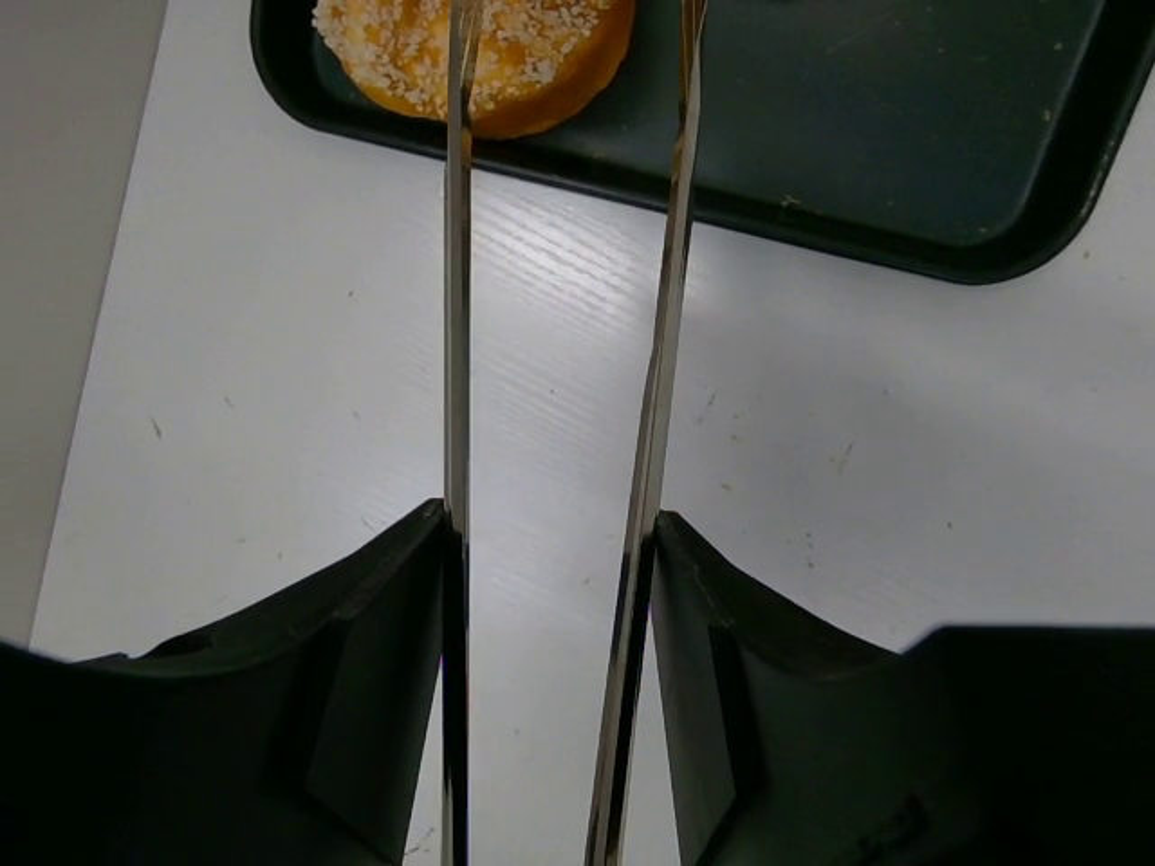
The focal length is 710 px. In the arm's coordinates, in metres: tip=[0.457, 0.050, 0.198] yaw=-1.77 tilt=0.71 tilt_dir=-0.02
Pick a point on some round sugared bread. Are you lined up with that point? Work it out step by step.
Round sugared bread: pixel (551, 55)
Where the gripper would land, going straight down: (626, 405)
Offset right in the image ≈ -0.019 m
Offset up in the image ≈ 0.126 m
Image right, in the arm's axes = (cos(yaw), sin(yaw)) = (cos(-1.77), sin(-1.77)) = (-0.198, -0.980)
Image up, in the arm's axes = (-sin(yaw), cos(yaw)) = (0.980, -0.198)
Move = offset right × image right + offset up × image up = -0.019 × (-0.198, -0.980) + 0.126 × (0.980, -0.198) = (0.127, -0.006) m
Target = tip + move = (0.457, 0.050) + (0.127, -0.006) = (0.584, 0.044) m
Distance to move = √(0.127² + (-0.006)²) = 0.127 m
Lined up (within 0.02 m)? 0.127 ≥ 0.02, so no
